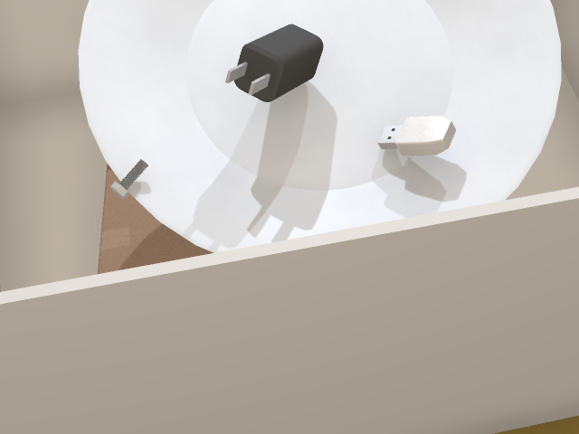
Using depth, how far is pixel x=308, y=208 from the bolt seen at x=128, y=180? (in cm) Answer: 8.6 centimeters
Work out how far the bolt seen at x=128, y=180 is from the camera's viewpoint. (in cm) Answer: 50.8 centimeters
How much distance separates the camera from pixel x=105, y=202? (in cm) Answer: 60.2 centimeters
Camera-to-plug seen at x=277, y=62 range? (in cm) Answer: 50.7 centimeters
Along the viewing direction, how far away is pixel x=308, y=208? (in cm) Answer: 52.5 centimeters
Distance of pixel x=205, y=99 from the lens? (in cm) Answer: 55.1 centimeters
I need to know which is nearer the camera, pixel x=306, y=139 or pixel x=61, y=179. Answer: Pixel x=306, y=139
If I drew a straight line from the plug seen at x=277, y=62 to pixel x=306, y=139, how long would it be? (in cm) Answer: 5.1 centimeters
